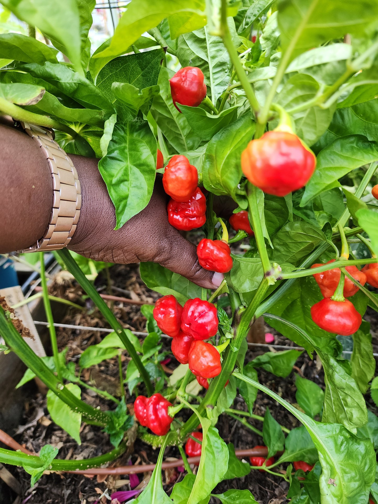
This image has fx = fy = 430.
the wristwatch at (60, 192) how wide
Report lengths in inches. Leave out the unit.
0.7
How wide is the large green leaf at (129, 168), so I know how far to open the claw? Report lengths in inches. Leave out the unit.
1.3
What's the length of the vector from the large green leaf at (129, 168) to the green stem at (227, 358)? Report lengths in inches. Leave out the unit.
5.4
